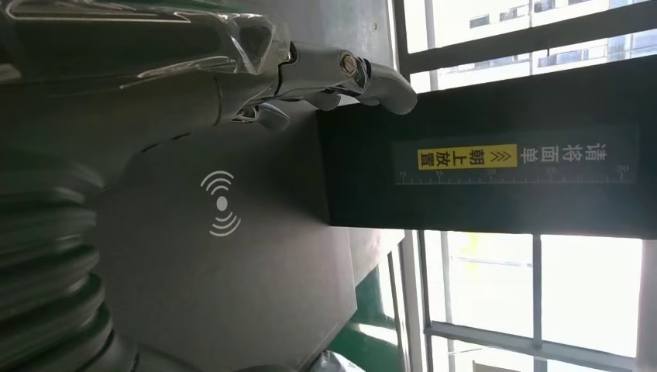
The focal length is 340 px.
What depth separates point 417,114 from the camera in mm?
358

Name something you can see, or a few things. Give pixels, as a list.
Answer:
- yellow label [465,157]
